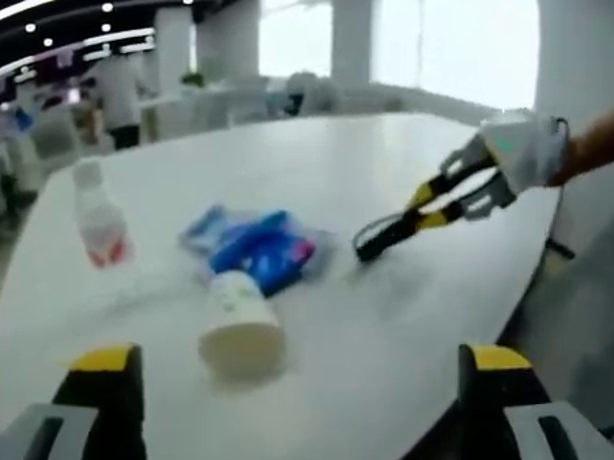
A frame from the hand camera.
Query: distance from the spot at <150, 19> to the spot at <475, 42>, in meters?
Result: About 5.91 meters apart.
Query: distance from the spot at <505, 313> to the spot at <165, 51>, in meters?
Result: About 6.10 meters apart.
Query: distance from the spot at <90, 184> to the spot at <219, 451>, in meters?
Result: About 0.27 meters apart.
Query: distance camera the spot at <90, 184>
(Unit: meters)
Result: Around 0.23 meters.
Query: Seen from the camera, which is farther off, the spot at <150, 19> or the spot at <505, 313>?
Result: The spot at <150, 19> is the more distant one.
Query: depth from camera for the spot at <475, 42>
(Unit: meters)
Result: Roughly 1.82 meters.
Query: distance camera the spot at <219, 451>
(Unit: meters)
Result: 0.17 meters, roughly.
